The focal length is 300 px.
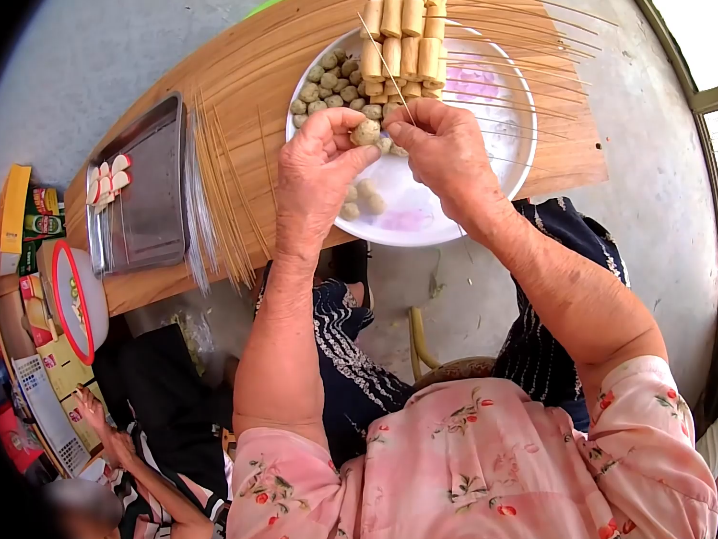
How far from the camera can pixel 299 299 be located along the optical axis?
0.836 feet

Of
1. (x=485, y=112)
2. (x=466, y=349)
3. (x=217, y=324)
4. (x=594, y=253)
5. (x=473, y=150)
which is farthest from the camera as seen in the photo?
(x=217, y=324)

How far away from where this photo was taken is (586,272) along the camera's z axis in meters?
0.18

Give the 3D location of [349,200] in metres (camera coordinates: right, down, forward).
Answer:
(-0.015, -0.094, 0.400)

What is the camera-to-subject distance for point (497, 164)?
358 millimetres

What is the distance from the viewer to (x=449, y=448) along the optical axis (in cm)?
25.8

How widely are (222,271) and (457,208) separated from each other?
17.15 inches

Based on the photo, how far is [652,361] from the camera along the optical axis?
138 mm

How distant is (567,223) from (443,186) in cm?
20.7

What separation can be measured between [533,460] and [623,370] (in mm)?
107

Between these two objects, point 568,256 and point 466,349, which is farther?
point 466,349

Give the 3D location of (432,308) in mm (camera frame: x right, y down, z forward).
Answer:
(184, 100, 726)

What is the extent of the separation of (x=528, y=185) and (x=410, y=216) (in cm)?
17.9

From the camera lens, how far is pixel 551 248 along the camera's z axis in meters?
0.19

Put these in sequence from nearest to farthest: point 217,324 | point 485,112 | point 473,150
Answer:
point 473,150, point 485,112, point 217,324

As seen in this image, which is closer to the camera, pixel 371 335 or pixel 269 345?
pixel 269 345

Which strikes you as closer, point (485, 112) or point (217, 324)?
point (485, 112)

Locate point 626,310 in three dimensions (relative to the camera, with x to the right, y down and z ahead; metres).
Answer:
(0.211, 0.036, 0.162)

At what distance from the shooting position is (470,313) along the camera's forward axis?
712 mm

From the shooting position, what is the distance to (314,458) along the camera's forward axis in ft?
0.76

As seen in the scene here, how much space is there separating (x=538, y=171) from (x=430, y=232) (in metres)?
0.18

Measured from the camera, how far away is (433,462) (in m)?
0.23

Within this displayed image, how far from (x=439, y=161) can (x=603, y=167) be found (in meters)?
0.35
